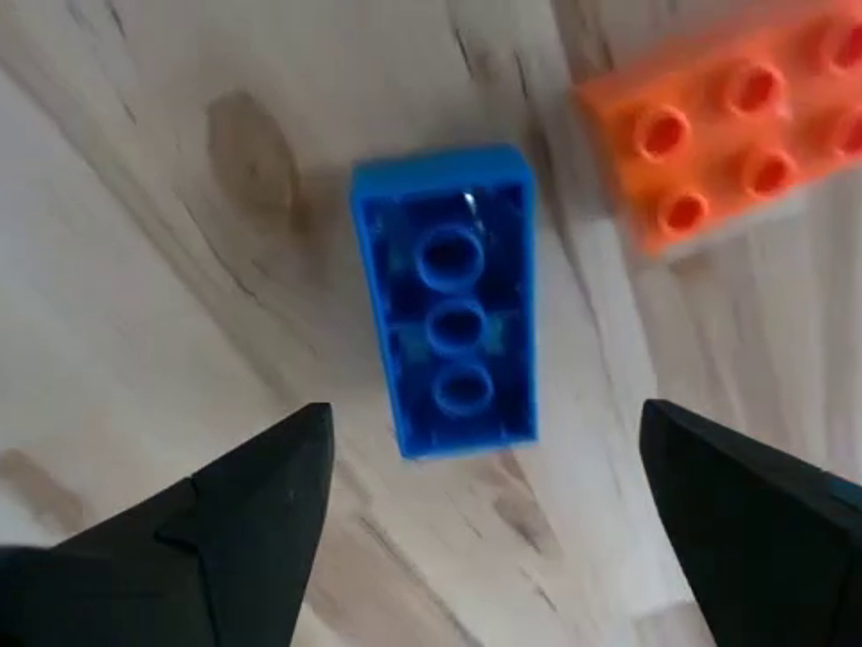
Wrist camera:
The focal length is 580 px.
**Question:** Answer true or false: in the wrist camera view, the gripper is to the right of the orange-red block at (778, 117).
**Answer:** false

**Question:** To keep a napkin apart from the orange-red block at (778, 117), which side of the photo, left or right, should it be placed on?
**Answer:** left

